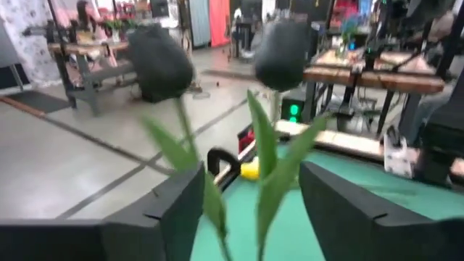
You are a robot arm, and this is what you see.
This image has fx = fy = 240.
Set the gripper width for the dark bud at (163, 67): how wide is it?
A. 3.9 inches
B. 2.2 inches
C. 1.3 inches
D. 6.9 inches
C.
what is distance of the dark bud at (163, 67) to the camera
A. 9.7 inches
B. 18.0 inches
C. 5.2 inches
C.
